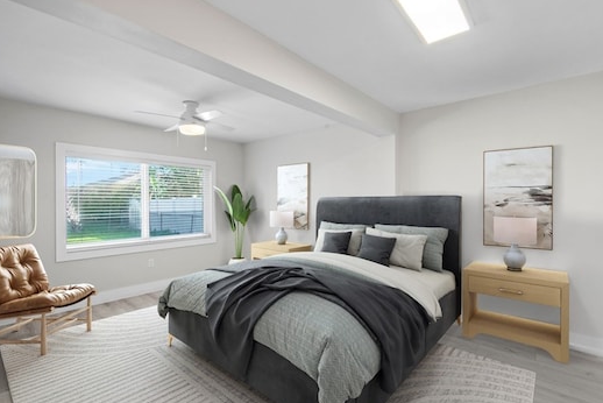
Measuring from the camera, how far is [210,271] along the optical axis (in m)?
2.84

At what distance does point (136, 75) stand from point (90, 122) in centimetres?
183

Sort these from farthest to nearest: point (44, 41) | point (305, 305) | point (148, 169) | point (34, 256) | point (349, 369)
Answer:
point (148, 169) → point (34, 256) → point (44, 41) → point (305, 305) → point (349, 369)

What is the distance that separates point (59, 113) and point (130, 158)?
0.93 meters

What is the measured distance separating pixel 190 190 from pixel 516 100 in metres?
4.84

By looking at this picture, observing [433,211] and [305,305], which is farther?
[433,211]

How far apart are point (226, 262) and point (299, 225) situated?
5.70ft

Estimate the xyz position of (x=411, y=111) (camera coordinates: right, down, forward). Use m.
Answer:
(1.42, -1.15, 3.72)

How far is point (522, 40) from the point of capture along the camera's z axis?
2.05 meters

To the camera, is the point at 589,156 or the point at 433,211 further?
the point at 433,211

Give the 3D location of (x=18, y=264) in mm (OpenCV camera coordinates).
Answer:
(-2740, 618, 3170)

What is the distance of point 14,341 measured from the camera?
2.77m

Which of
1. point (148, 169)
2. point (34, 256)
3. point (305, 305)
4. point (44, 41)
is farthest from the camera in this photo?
point (148, 169)

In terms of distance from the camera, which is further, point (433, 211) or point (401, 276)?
point (433, 211)

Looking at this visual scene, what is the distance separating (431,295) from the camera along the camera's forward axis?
2.44 meters

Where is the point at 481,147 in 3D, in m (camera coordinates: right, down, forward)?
(1.98, -0.59, 3.13)

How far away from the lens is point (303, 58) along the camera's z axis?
2482 mm

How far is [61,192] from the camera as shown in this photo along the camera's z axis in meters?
3.99

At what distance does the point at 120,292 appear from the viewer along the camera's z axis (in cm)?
438

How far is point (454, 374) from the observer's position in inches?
88.5

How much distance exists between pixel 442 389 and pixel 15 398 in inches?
116

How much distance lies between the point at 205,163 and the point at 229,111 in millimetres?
1705

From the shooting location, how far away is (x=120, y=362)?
266 cm
